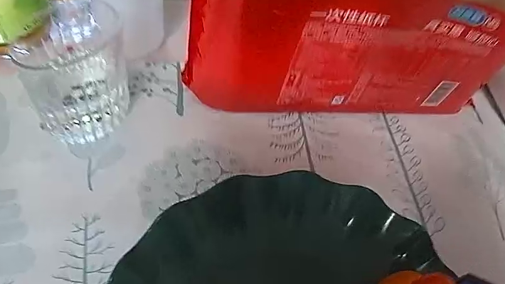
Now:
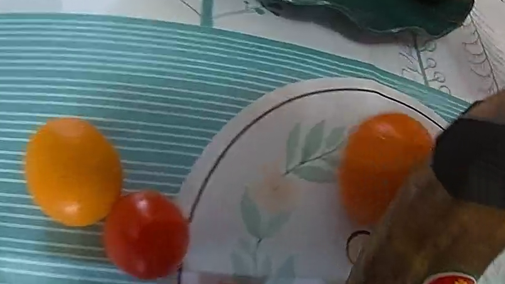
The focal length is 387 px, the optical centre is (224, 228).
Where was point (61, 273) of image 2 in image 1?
out of view
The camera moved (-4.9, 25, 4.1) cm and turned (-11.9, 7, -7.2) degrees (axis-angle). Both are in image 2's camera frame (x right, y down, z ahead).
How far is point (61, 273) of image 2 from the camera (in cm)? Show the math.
Match in image 1: out of view, so can't triangulate
Depth: about 12.7 cm
